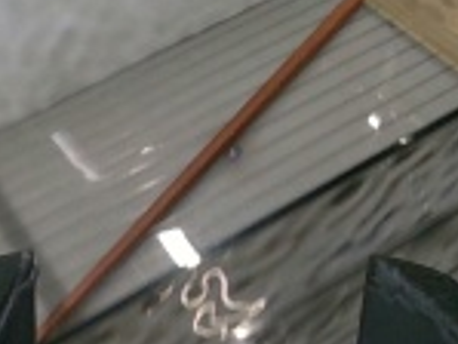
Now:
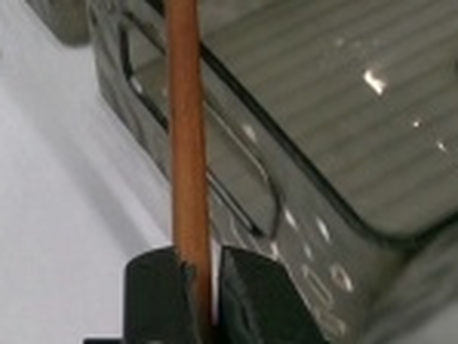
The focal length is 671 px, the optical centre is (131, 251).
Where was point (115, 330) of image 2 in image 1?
out of view
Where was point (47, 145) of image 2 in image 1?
out of view
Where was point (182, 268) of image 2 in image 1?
on the gripper
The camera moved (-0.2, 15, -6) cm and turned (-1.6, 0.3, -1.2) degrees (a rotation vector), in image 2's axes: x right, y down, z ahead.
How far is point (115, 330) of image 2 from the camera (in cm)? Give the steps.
Match in image 1: out of view, so can't triangulate
Depth by eye ≈ 21.7 cm
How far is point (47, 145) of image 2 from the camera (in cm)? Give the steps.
Match in image 1: out of view, so can't triangulate
Depth by eye ≈ 26.0 cm
